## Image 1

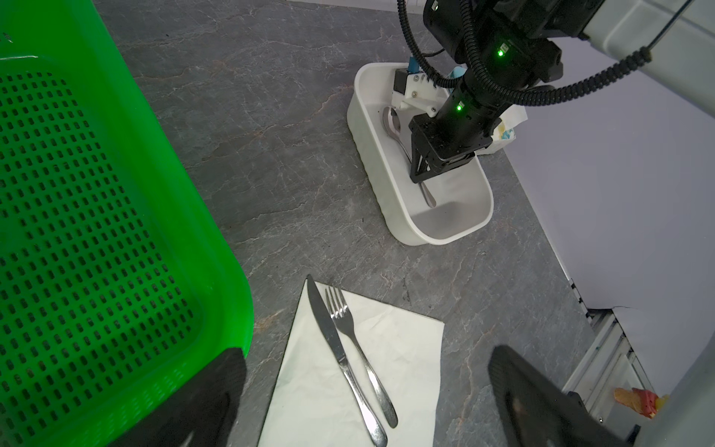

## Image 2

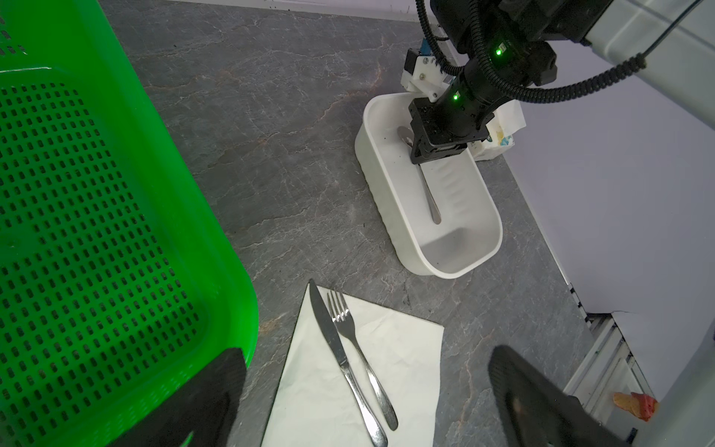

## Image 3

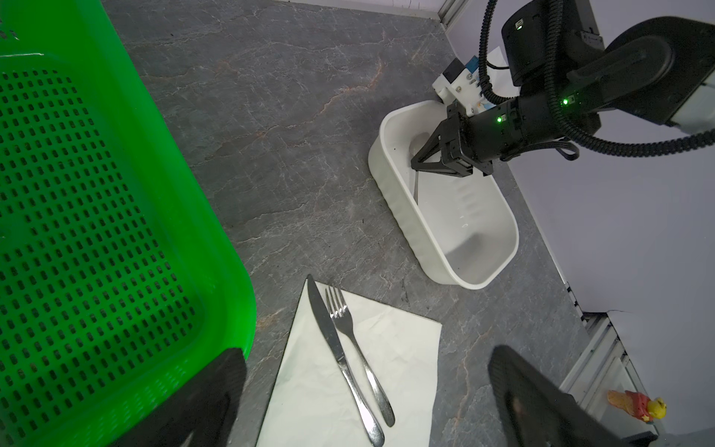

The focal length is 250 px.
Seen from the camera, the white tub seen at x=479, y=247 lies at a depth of 409mm.
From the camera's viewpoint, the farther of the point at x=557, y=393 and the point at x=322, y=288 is the point at x=322, y=288.
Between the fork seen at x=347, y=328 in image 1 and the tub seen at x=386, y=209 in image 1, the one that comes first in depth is the fork.
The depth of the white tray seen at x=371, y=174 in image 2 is 349mm.
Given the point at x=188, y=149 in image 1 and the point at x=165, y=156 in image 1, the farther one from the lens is the point at x=188, y=149 in image 1.
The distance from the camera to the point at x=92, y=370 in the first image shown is 200mm.
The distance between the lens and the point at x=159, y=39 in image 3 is 298mm.
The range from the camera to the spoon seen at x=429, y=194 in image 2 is 412mm.
